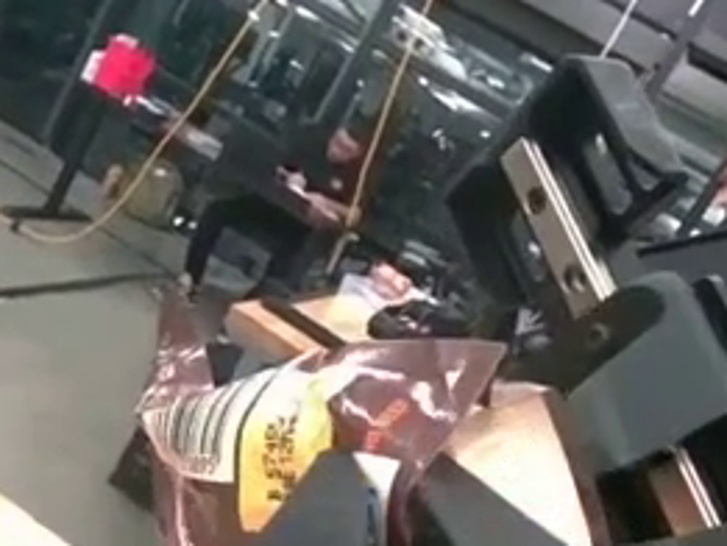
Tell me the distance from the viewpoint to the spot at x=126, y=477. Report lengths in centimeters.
272.8 centimeters or so.

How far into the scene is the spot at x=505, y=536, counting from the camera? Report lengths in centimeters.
The spot at x=505, y=536 sits about 8.0 centimeters away.

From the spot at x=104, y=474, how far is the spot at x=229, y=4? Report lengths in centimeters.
Looks like 312.0 centimeters.

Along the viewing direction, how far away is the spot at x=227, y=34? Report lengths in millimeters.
It's 5053 millimeters away.

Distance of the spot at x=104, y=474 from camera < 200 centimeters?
No.

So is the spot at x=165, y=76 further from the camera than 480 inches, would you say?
No.

